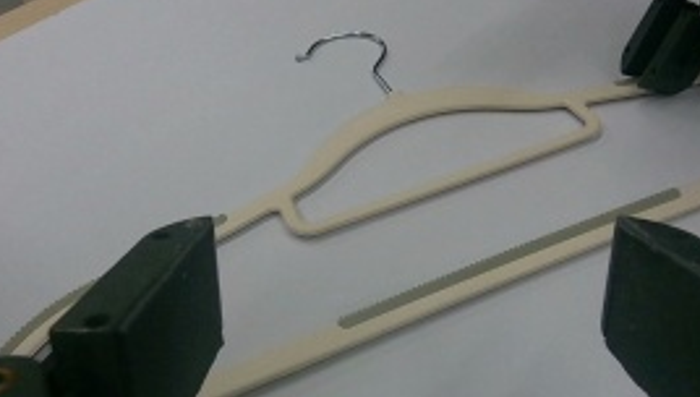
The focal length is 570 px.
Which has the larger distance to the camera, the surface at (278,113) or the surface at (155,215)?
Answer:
The surface at (278,113) is further.
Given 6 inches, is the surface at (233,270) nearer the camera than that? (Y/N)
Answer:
N
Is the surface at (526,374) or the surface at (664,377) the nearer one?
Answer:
It's the surface at (664,377).
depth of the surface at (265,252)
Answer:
Roughly 9.4 inches from the viewpoint.
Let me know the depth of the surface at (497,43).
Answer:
Roughly 13.2 inches.
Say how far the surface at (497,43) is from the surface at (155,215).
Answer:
About 8.5 inches.
